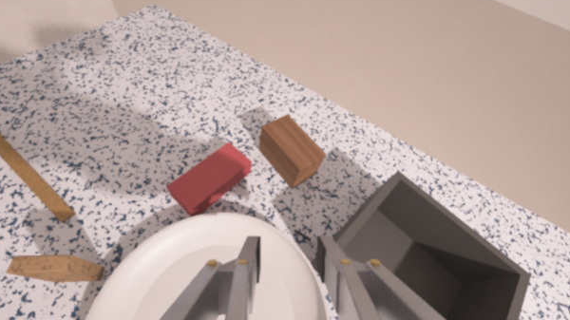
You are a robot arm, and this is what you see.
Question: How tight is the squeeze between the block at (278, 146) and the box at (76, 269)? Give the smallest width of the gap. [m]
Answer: 0.195

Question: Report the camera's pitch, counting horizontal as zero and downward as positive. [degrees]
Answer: 55

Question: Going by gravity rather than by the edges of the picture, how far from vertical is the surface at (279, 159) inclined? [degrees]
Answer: 0

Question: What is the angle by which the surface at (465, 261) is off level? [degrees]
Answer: 90

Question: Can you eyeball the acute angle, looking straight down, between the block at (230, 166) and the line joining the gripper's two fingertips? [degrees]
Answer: 48

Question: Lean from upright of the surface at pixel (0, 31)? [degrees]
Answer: 0

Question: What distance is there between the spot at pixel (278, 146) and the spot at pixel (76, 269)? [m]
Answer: 0.200

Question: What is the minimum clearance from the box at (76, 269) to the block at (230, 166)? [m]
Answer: 0.082

